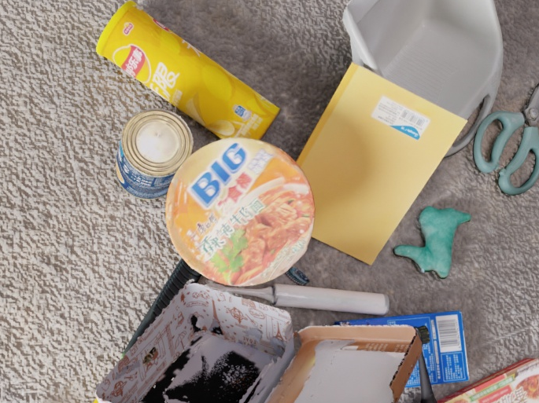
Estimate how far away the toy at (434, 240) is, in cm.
88.9
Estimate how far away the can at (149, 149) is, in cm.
78.4
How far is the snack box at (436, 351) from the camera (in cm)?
85.7
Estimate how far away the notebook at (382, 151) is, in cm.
82.2
